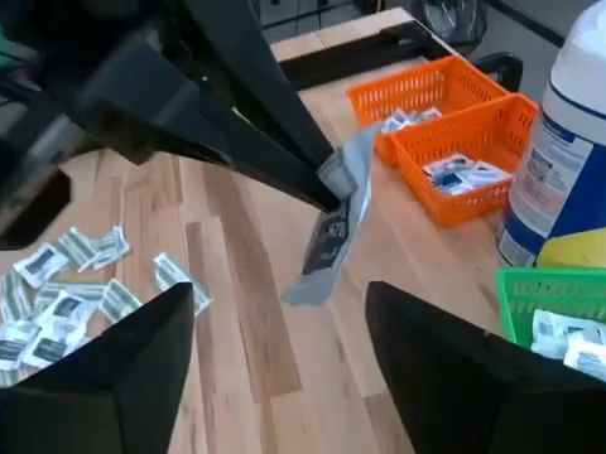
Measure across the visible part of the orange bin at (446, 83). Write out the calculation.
True size ≈ 5.8 cm
Edge pixels: (418, 66), (431, 106)
Size in the image = √((431 − 418)² + (106 − 66)²) = 42 px
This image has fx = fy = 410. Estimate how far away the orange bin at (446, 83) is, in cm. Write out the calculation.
Distance from the camera = focal length × true size / size in the image = 410 × 5.8 / 42 = 56.6 cm
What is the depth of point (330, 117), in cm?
58.4
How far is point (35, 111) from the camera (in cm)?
13.2
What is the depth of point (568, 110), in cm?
25.0
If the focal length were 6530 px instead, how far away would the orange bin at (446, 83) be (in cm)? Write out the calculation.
Distance from the camera = focal length × true size / size in the image = 6530 × 5.8 / 42 = 901.8 cm
